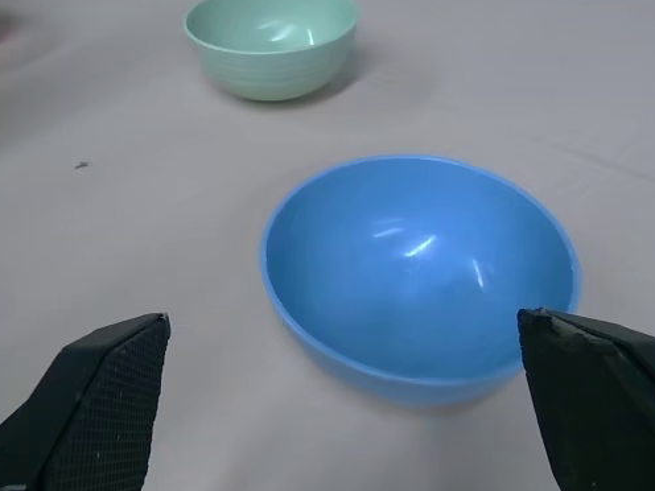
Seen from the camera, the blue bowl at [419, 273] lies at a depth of 0.271 metres.
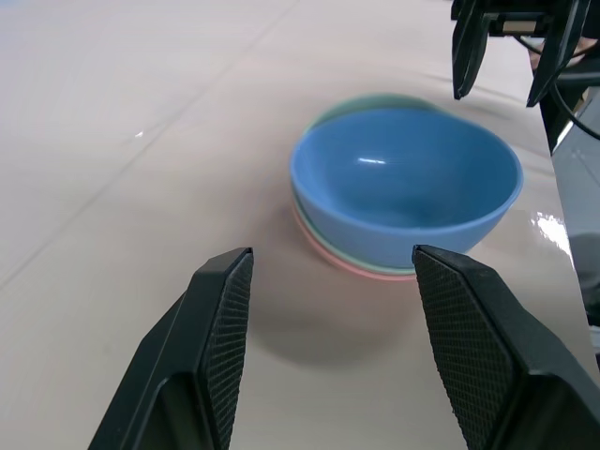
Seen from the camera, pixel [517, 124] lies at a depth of 0.414 metres.
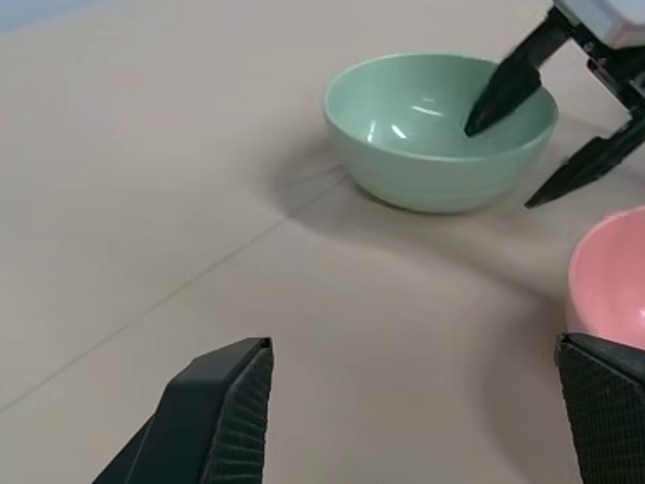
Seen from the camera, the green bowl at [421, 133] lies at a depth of 0.428 metres.
